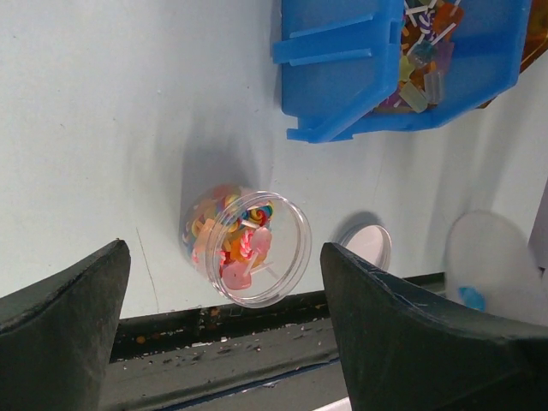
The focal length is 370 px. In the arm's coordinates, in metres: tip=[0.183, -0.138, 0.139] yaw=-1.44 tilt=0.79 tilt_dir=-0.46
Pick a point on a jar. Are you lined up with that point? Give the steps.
Jar: pixel (247, 233)
Going straight down, the gripper lands at: (131, 190)
Gap right in the picture ~ 0.079 m
Gap up in the picture ~ -0.037 m
Picture right, in the arm's axes = (cos(yaw), sin(yaw)) = (cos(-1.44), sin(-1.44)) = (0.130, -0.991)
Picture up, in the arm's axes = (-sin(yaw), cos(yaw)) = (0.991, 0.130)
Move = gap right * picture right + gap up * picture up = 0.079 * (0.130, -0.991) + (-0.037) * (0.991, 0.130) = (-0.026, -0.083) m
New position = tip + move = (0.183, -0.138) + (-0.026, -0.083) = (0.157, -0.221) m
Length of the move = sqrt((-0.026)**2 + (-0.083)**2) = 0.087 m
Lined up (within 0.02 m)? 0.087 >= 0.02, so no
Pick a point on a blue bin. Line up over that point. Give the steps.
Blue bin: pixel (338, 53)
Going straight down, the gripper lands at: (131, 190)
Gap right in the picture ~ 0.114 m
Gap up in the picture ~ 0.090 m
Picture right, in the arm's axes = (cos(yaw), sin(yaw)) = (cos(-1.44), sin(-1.44)) = (0.130, -0.991)
Picture up, in the arm's axes = (-sin(yaw), cos(yaw)) = (0.991, 0.130)
Move = gap right * picture right + gap up * picture up = 0.114 * (0.130, -0.991) + 0.090 * (0.991, 0.130) = (0.104, -0.101) m
New position = tip + move = (0.183, -0.138) + (0.104, -0.101) = (0.287, -0.239) m
Length of the move = sqrt(0.104**2 + (-0.101)**2) = 0.145 m
Lined up to begin with (within 0.02 m)? 0.145 >= 0.02, so no
